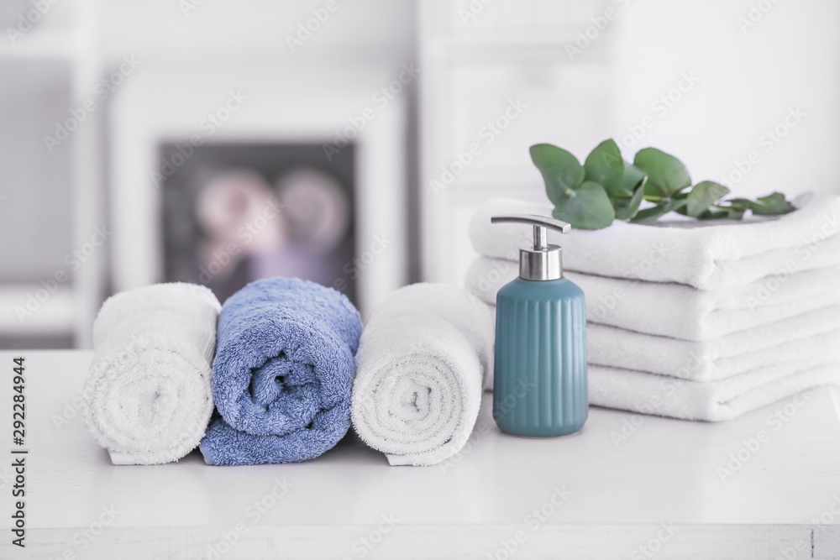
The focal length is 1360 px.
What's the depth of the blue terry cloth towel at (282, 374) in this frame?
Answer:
41.1 inches.
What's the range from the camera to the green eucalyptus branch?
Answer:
47.0 inches.
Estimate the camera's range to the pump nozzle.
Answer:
43.3 inches.
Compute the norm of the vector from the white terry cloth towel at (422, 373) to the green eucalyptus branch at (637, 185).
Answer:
11.0 inches.
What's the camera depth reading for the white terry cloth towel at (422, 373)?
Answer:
41.6 inches.
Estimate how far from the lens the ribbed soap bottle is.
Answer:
43.1 inches.
